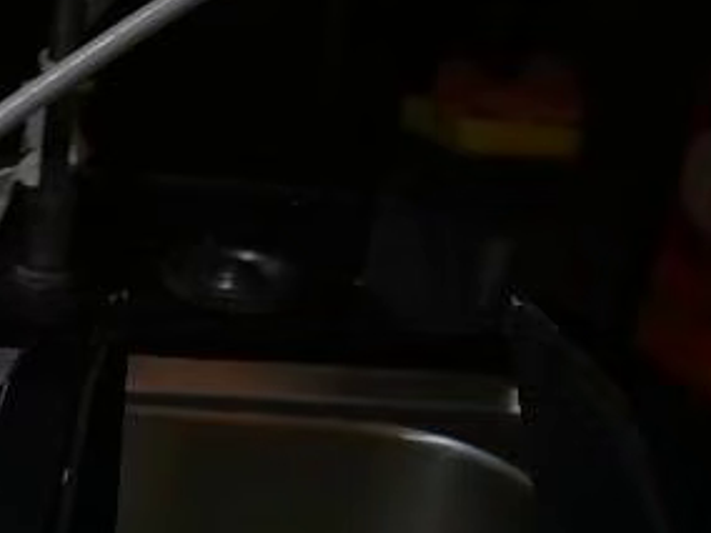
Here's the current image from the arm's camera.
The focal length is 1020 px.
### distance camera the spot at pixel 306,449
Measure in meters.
around 0.489 metres

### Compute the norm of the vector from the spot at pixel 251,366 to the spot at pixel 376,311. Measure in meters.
around 0.088 metres

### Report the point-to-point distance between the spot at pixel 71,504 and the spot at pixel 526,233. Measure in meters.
around 0.471 metres

